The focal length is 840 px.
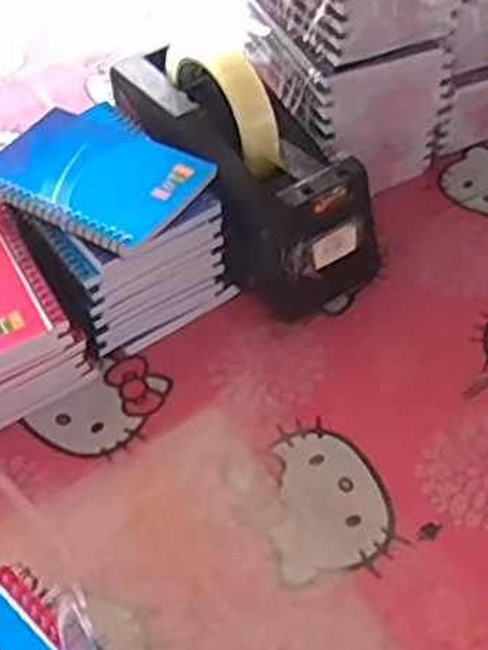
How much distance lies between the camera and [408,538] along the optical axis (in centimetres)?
43.1

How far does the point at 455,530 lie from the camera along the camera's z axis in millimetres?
432

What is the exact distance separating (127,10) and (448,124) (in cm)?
33.4

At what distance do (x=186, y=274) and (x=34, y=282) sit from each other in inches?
3.53

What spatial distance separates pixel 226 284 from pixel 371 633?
0.22 metres

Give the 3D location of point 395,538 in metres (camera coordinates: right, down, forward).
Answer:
(0.075, 0.105, 0.431)

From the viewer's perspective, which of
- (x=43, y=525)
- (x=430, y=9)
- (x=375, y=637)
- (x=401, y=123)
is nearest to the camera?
(x=375, y=637)

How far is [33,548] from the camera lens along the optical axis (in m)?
0.44

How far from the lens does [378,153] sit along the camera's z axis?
0.56 m

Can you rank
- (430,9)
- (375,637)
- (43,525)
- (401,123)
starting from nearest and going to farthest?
(375,637)
(43,525)
(430,9)
(401,123)

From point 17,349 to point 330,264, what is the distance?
7.29 inches

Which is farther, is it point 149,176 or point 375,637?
point 149,176

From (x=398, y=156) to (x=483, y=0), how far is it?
0.11m

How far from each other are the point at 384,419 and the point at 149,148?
8.31 inches

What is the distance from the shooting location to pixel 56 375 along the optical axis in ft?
1.58

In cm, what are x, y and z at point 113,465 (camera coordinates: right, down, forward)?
(-7.1, 7.6, 46.4)

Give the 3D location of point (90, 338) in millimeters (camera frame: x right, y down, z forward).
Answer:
(-90, 8, 497)

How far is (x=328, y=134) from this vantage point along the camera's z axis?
52.1 centimetres

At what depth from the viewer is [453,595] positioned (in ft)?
1.35

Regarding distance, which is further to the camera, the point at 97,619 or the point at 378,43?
the point at 378,43

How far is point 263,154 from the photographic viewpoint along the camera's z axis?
0.50m

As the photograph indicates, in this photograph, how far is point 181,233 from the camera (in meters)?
0.48

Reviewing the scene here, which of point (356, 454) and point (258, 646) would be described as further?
point (356, 454)
